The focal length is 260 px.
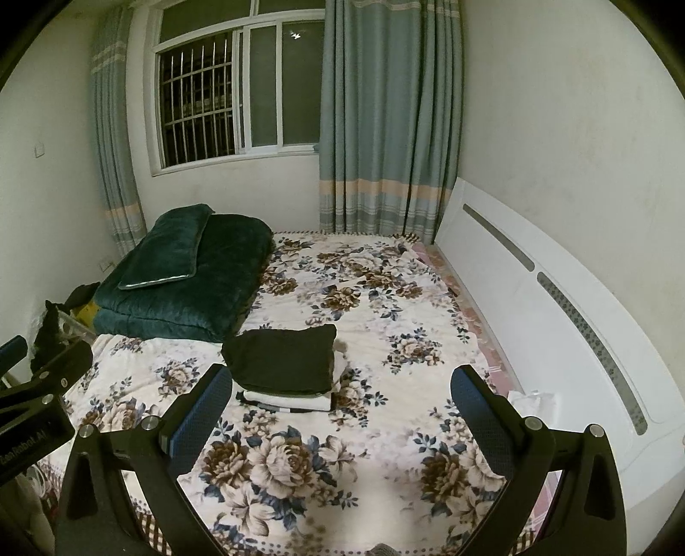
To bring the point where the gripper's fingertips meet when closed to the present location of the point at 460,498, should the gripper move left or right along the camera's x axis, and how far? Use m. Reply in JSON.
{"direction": "right", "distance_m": 0.372}

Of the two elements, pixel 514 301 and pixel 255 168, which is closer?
pixel 514 301

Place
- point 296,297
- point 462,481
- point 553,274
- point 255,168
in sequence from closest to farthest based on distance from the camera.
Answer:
point 462,481, point 553,274, point 296,297, point 255,168

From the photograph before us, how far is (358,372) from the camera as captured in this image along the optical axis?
39.86 inches

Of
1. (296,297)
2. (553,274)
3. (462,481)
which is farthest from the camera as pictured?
(296,297)

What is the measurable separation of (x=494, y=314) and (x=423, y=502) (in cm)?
99.9

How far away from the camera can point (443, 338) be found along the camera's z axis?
1147mm

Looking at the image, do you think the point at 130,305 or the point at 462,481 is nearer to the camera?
the point at 462,481

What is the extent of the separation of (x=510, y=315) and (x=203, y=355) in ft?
4.755

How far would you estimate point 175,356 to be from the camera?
0.999 m

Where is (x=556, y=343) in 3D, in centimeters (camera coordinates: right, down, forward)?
(86.5, 22.2, 79.2)

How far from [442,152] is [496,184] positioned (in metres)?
0.595

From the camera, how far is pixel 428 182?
6.064 feet

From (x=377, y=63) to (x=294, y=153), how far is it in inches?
37.93

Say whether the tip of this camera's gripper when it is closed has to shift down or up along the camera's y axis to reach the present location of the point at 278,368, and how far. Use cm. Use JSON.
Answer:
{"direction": "down", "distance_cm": 22.4}

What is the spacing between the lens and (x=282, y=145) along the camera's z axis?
191.9 cm

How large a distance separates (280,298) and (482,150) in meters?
1.564

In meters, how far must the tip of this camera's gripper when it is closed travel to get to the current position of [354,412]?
0.850

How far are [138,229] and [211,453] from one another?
2.347m

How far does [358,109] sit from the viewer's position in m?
1.602

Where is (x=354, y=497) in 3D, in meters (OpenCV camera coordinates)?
(0.036, 0.634, 0.618)

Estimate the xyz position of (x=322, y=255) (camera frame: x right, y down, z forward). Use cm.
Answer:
(-12.9, -20.9, 168.7)

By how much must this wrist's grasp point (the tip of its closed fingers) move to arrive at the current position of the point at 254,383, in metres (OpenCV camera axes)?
(-0.276, 0.263, 0.634)

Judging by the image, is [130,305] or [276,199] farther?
[276,199]

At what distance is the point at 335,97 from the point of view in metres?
1.513

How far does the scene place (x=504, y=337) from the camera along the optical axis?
112.8 centimetres

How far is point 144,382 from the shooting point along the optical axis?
33.67 inches
